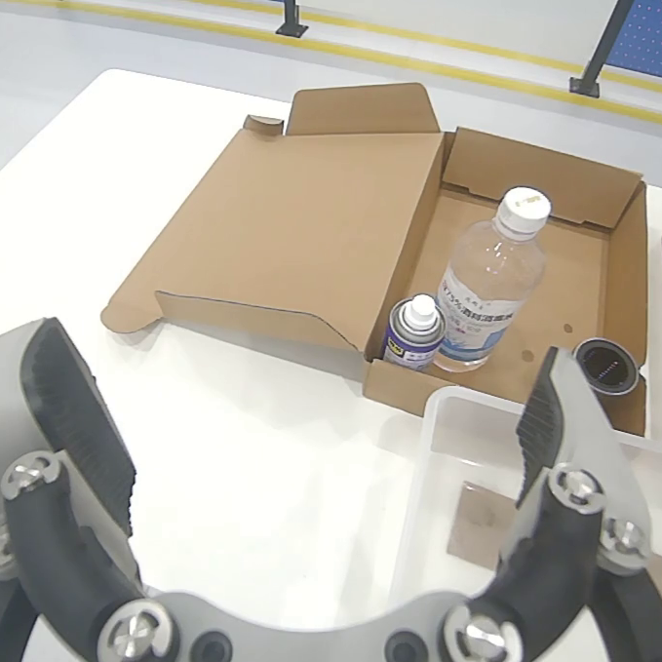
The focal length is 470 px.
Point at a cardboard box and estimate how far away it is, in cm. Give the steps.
Position in the image: (302, 234)
Opposite edges: (196, 188), (645, 311)
Size in the image = sqrt((645 - 196)^2 + (311 - 188)^2) = 466 px
Actual size ≈ 48.2 cm
Depth = focal length * actual size / size in the image = 470 * 48.2 / 466 = 48.6 cm
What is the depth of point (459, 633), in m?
0.06
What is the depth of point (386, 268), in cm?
41.7
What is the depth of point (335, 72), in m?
2.15
